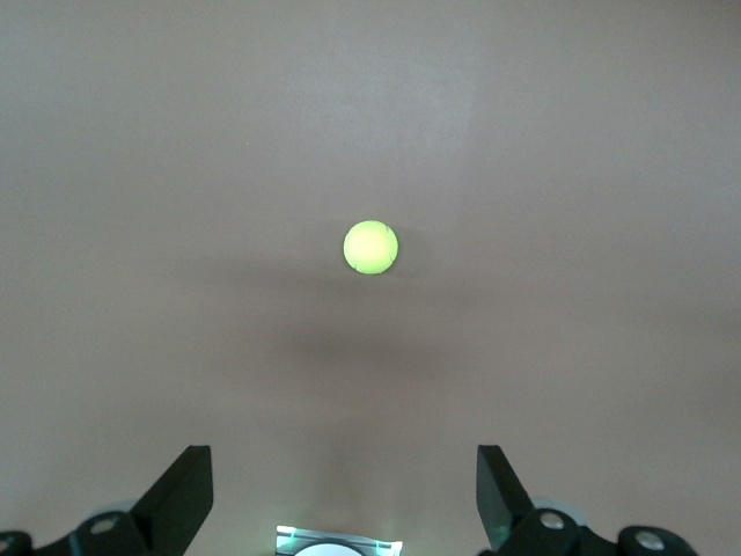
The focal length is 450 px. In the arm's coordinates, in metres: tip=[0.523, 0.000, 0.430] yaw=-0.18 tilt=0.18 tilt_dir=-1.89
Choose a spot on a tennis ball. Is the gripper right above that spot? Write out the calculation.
Tennis ball: at (372, 246)
Spot straight below the gripper: (372, 252)
Gap right in the picture ~ 0.000 m
Gap up in the picture ~ 0.008 m
Picture right, in the arm's axes = (cos(yaw), sin(yaw)) = (cos(-0.18), sin(-0.18)) = (0.984, -0.179)
Picture up, in the arm's axes = (-sin(yaw), cos(yaw)) = (0.179, 0.984)
Move = gap right * picture right + gap up * picture up = 0.000 * (0.984, -0.179) + 0.008 * (0.179, 0.984) = (0.001, 0.008) m
Goal = tip + move = (0.523, 0.000) + (0.001, 0.008) = (0.524, 0.008) m
Distance to move = sqrt(0.001**2 + 0.008**2) = 0.008 m
Lined up (within 0.02 m)? 0.008 < 0.02, so yes
